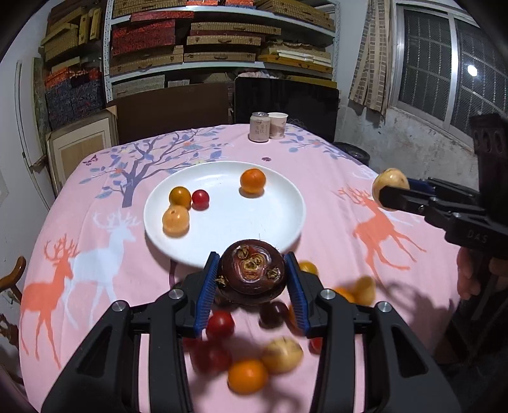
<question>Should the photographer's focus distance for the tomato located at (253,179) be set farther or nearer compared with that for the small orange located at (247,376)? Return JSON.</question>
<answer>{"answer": "farther"}</answer>
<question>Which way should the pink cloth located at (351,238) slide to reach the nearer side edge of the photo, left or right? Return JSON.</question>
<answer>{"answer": "right"}</answer>
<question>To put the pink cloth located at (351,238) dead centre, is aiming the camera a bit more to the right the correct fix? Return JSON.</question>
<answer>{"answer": "yes"}</answer>
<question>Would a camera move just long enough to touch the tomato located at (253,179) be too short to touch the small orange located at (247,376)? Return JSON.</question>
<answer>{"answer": "no"}</answer>
